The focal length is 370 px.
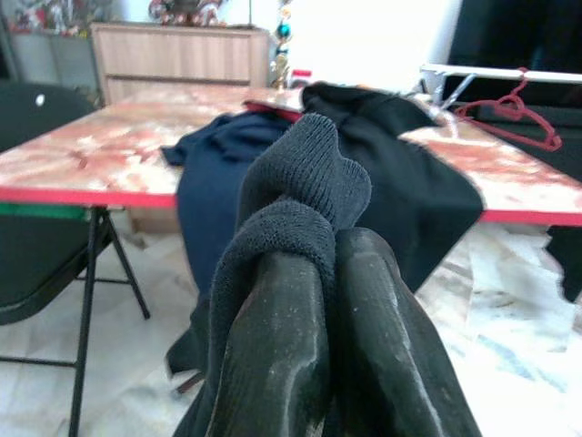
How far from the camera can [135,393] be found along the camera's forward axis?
0.97m

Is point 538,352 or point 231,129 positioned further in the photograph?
point 538,352

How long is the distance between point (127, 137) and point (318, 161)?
59.7cm

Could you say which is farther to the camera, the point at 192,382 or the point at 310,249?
the point at 192,382

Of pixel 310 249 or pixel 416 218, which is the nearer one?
pixel 310 249

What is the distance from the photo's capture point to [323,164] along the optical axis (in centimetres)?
9.1

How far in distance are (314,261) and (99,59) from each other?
1.50 m

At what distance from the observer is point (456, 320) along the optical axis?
4.297ft

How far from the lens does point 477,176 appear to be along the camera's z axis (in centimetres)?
52.2

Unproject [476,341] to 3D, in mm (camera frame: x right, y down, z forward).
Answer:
(607, 409, 1223)

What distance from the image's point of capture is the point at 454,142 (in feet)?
2.25

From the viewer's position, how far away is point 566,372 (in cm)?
113.2

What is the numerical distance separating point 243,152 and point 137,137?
24.2cm

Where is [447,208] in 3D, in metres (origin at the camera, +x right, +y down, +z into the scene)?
(0.182, -0.012, 0.437)

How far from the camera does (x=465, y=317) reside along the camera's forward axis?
1.33m

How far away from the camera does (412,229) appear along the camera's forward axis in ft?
1.45

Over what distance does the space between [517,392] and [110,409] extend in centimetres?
111.7

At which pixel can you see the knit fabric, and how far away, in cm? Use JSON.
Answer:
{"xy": [300, 191], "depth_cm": 8.7}
